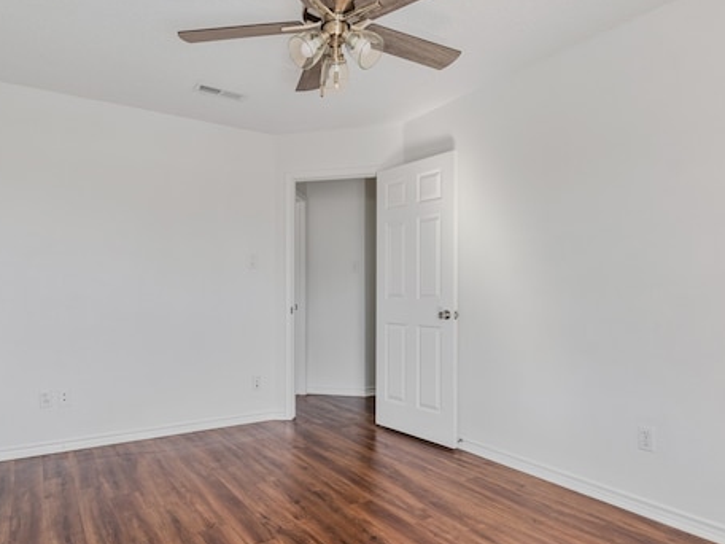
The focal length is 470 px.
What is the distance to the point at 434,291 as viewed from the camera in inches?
141

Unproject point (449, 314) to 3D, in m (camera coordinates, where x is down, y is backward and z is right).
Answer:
(0.31, -3.47, 0.60)

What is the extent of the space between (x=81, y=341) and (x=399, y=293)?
2412 mm

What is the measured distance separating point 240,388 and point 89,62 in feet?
8.54

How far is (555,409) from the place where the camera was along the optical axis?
292 centimetres

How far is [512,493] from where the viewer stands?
8.84 ft

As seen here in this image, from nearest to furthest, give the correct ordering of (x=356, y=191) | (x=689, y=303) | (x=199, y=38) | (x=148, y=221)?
1. (x=199, y=38)
2. (x=689, y=303)
3. (x=148, y=221)
4. (x=356, y=191)

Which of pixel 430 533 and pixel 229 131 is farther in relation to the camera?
pixel 229 131

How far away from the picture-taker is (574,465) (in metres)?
2.80

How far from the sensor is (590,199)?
9.26 feet

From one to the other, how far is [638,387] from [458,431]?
1.25 m

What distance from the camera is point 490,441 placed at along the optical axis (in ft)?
10.7

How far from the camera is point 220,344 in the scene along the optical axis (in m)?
3.80

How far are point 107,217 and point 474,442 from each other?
10.1 feet

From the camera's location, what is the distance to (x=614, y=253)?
2.71m

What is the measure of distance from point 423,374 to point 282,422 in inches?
50.7

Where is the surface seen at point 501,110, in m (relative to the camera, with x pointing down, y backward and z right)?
(-1.06, -3.31, 0.90)

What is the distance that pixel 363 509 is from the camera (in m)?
2.38

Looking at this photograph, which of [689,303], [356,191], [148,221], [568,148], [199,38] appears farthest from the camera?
[356,191]

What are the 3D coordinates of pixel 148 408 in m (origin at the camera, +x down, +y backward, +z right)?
(1.04, -3.40, -1.64)

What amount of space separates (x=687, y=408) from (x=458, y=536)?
1.25m

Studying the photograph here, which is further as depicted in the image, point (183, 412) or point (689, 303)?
point (183, 412)

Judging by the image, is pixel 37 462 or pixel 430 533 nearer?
pixel 430 533
